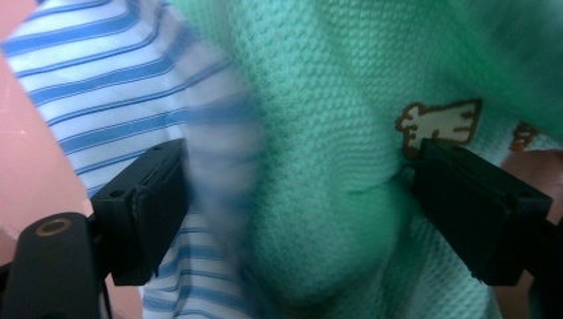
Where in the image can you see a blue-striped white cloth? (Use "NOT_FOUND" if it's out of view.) [126, 85]
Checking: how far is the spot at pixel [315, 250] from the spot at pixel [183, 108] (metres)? approx. 0.063 m
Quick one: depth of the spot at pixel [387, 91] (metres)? approx. 0.088 m
